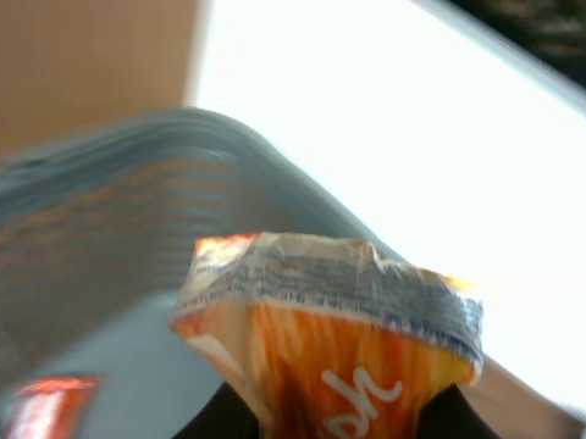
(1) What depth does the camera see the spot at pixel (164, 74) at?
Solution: 0.56 m
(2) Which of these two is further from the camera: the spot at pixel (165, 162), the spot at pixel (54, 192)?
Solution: The spot at pixel (165, 162)
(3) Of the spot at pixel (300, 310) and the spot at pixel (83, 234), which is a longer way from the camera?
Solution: The spot at pixel (83, 234)
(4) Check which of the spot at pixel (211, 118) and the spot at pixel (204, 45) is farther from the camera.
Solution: The spot at pixel (204, 45)
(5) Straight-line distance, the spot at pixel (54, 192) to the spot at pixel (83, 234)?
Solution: 0.06 m
